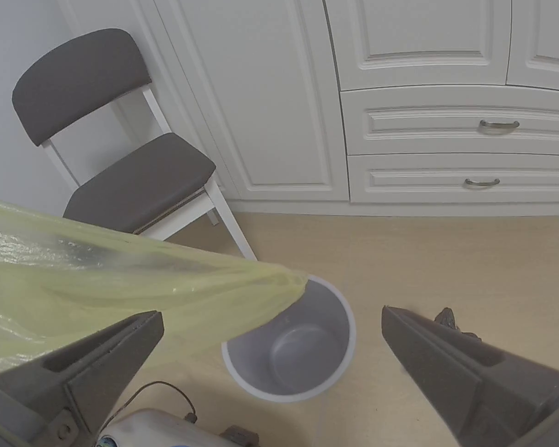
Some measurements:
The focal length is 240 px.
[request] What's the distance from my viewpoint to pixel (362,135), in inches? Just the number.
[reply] 22.4
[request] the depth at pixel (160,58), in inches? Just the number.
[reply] 20.5
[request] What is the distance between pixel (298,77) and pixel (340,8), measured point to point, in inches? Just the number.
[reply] 7.1
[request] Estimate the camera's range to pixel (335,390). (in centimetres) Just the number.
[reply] 49.1
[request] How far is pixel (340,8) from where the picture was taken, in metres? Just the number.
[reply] 0.356
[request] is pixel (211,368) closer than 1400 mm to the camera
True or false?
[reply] true
